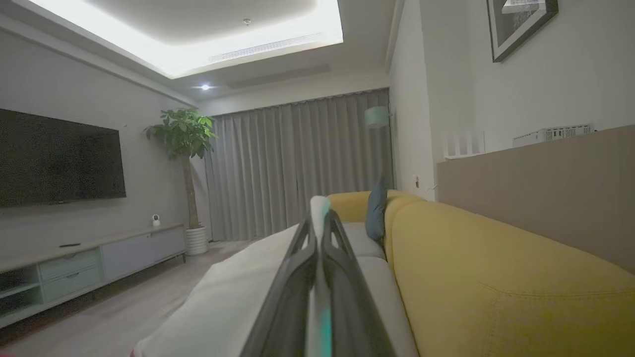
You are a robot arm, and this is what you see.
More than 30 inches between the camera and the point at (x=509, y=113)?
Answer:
yep
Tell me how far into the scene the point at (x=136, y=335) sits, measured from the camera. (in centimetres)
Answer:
about 145.8 centimetres
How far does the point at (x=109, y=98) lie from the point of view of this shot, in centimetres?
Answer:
about 254.0 centimetres
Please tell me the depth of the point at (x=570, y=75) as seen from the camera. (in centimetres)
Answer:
about 77.8 centimetres
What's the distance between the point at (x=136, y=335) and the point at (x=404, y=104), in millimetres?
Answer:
about 2827 millimetres
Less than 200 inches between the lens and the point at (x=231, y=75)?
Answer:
yep
